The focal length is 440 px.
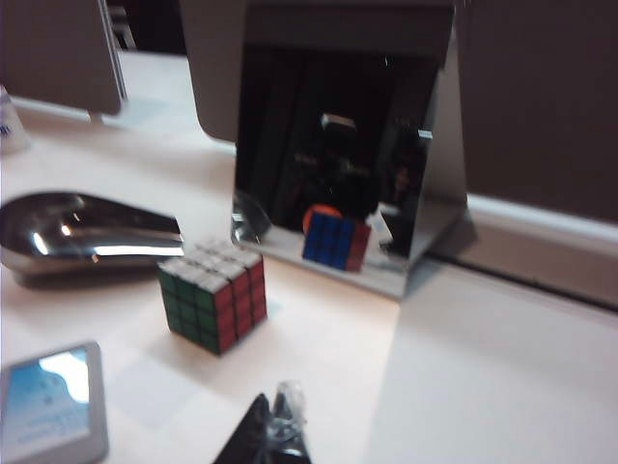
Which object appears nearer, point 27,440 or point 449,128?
point 27,440

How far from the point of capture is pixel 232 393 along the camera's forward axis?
298 mm

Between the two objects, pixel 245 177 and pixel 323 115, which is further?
pixel 245 177

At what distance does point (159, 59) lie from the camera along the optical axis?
166.5 cm

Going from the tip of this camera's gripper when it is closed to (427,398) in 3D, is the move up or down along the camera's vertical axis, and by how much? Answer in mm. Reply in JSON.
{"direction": "down", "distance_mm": 75}

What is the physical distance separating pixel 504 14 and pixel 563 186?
0.619 feet

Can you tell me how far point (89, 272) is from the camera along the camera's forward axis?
420mm

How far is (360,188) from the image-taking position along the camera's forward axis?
39.4 centimetres

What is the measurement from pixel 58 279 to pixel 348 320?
27.6 centimetres

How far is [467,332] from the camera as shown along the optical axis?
350mm

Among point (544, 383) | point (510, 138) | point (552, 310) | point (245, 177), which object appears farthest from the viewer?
point (510, 138)

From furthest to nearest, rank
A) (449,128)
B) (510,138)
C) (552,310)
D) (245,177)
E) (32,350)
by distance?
(510,138) > (245,177) > (449,128) > (552,310) > (32,350)

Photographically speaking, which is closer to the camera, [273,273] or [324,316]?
[324,316]

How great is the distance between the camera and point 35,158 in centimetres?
71.7

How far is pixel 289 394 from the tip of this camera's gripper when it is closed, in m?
0.214

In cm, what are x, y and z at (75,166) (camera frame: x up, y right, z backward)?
(9.8, -36.7, -67.9)

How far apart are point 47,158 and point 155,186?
9.57 inches

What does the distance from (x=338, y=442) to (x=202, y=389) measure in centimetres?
10.0

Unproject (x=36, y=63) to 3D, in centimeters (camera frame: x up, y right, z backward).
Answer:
(34.0, -56.6, -89.5)

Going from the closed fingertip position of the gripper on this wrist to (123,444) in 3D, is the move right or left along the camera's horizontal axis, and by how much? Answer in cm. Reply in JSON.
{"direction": "left", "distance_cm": 10.7}

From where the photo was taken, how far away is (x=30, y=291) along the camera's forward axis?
1.313ft

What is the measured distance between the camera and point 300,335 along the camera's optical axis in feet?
1.138

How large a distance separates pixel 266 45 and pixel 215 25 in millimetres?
259

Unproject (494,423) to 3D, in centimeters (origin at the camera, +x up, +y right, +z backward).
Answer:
(-12.1, 11.3, -27.7)

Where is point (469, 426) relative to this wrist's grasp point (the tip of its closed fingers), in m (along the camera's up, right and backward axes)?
(-0.085, 0.106, -0.179)

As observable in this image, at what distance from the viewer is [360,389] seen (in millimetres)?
301

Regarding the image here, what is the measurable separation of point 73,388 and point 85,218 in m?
0.215
